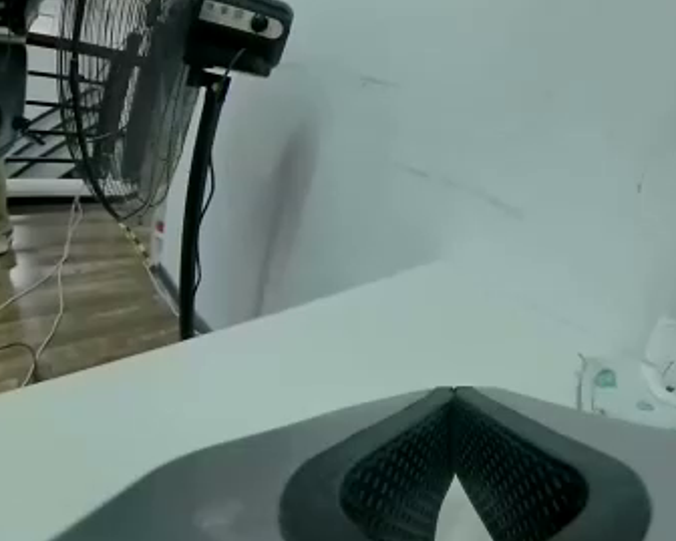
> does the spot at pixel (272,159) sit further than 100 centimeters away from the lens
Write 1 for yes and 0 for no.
0
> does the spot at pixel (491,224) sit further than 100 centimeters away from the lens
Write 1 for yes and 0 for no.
0
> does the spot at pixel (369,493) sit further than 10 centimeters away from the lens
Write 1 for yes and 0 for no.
0
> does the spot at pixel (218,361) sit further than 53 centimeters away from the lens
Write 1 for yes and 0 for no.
0
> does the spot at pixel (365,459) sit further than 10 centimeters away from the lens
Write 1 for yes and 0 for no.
0
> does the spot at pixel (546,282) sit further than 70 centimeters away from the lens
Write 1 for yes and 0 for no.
0
